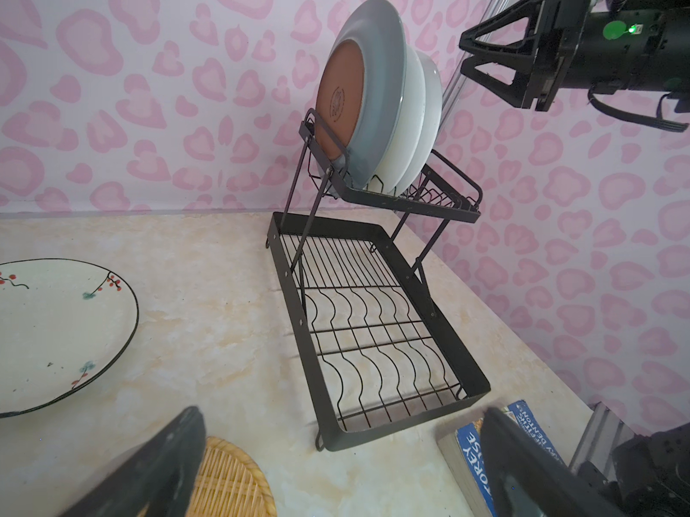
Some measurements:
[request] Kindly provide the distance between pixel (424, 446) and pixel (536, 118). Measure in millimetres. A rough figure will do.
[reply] 731 mm.
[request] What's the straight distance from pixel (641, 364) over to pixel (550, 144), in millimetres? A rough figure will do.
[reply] 485 mm.
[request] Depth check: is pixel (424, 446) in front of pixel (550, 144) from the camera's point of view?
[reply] Yes.
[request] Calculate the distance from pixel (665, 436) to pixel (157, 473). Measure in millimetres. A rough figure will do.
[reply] 553 mm.
